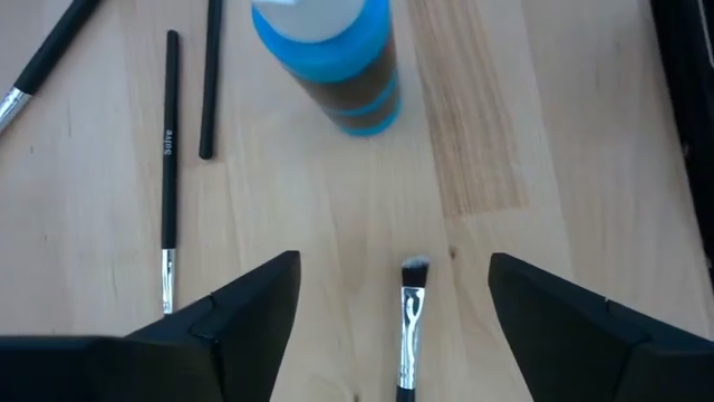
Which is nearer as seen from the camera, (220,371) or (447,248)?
(220,371)

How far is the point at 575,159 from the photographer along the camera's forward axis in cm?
14.6

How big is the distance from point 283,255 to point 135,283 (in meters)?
0.115

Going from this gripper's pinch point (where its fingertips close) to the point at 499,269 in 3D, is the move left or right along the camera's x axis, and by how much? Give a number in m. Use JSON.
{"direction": "right", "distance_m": 0.028}

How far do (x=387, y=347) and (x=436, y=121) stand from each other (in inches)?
3.89

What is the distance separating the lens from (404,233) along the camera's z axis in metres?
0.155

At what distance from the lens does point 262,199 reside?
0.542 ft

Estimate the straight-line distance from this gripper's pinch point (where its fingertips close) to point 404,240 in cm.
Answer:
4.6

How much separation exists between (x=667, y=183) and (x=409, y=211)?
0.101 meters

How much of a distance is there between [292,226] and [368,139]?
0.051m

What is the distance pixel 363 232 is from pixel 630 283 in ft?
0.354

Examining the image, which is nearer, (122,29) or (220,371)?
(220,371)

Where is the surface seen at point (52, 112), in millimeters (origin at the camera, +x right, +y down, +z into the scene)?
(-159, -48, 185)

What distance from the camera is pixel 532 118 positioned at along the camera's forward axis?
14.9 centimetres

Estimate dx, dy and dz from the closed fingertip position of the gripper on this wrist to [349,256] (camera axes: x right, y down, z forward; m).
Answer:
(-0.015, 0.003, 0.048)

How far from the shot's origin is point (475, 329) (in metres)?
0.148

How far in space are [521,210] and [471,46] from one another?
0.073 m

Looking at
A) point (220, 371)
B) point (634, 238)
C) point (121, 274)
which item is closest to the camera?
point (220, 371)

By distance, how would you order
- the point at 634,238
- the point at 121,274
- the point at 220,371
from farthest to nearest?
the point at 121,274 > the point at 634,238 > the point at 220,371

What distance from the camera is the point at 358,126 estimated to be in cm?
14.1

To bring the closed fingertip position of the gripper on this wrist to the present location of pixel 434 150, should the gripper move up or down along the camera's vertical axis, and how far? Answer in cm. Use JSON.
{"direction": "up", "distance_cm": 4.2}

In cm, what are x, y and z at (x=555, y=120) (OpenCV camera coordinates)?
(8.0, -3.5, 14.7)

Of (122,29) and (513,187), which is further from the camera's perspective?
(122,29)

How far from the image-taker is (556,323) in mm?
75

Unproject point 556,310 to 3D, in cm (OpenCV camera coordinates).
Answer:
(4.1, 2.2, 7.5)

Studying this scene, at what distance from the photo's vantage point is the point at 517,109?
0.150 meters

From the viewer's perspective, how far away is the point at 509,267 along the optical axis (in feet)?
0.309
